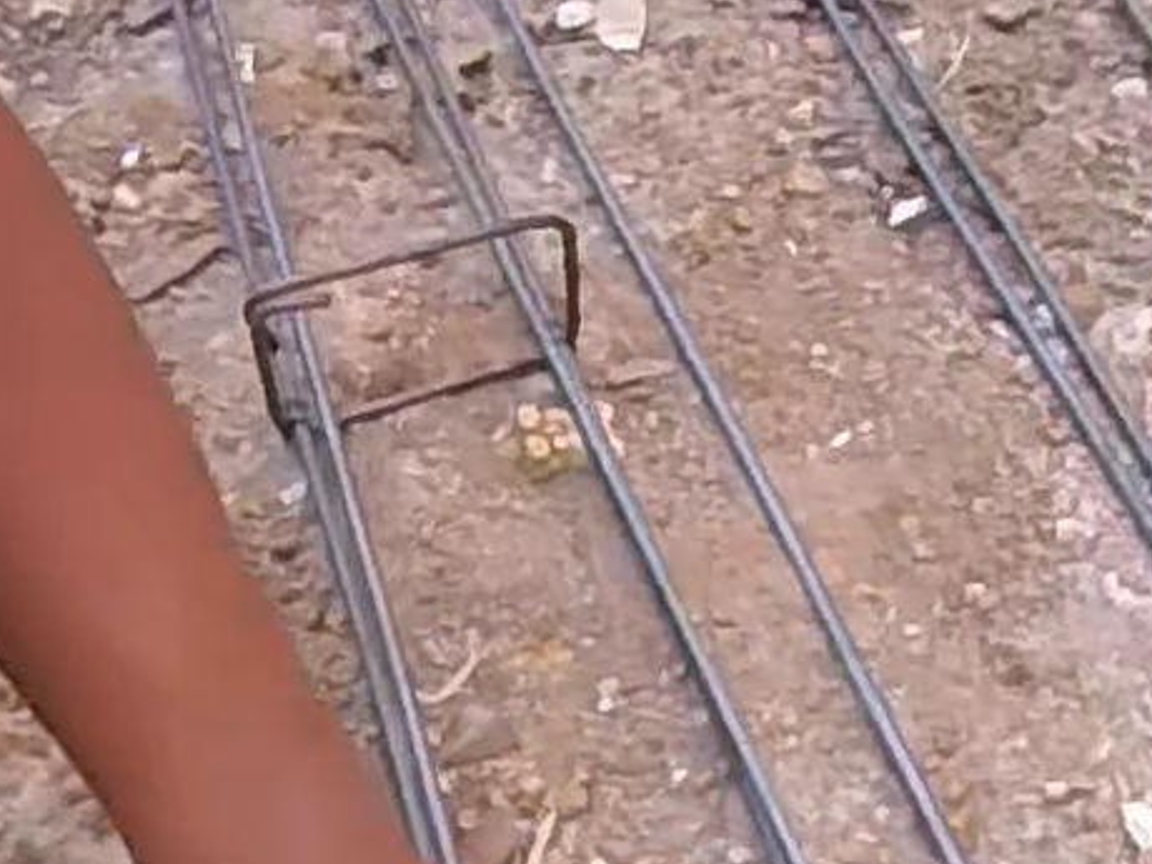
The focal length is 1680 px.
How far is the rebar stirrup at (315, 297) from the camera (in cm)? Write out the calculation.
Endpoints: (256, 370), (582, 282)
Actual span ≈ 11.7 cm
Span in pixels = √((582 - 256)² + (370 - 282)²) = 338 px
Depth = focal length × actual span / span in pixels = 1680 × 11.7 / 338 = 58.2 cm
